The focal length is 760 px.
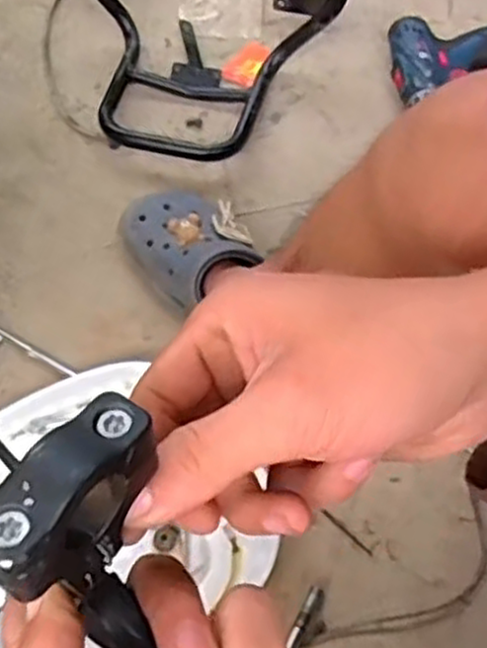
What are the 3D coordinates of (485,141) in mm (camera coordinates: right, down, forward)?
(101, -76, 313)

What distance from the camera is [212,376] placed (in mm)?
240

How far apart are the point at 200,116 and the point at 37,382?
1.176ft

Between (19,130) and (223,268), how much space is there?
337 millimetres

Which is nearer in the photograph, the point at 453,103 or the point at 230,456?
the point at 230,456

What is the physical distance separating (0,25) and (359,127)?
0.46m

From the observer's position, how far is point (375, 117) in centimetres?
88.2

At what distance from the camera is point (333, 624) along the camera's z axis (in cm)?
64.0

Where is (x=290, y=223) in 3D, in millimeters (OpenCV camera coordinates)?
(51, -108, 808)

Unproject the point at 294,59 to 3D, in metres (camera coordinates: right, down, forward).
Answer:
(0.062, -0.320, 0.907)

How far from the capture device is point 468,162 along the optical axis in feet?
1.03

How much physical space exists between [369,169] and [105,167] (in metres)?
0.50

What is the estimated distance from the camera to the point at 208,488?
21.0cm

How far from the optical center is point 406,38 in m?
0.86

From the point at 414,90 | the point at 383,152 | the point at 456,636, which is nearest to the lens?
the point at 383,152

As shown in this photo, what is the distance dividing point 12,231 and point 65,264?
0.241 feet

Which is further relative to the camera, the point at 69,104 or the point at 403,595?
the point at 69,104

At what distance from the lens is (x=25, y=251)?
31.50 inches

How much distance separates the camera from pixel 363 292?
223mm

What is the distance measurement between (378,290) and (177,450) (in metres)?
0.07

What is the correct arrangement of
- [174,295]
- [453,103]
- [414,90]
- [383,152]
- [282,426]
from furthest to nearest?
[414,90] → [174,295] → [383,152] → [453,103] → [282,426]

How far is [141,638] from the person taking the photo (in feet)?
0.72

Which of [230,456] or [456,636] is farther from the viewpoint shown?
[456,636]
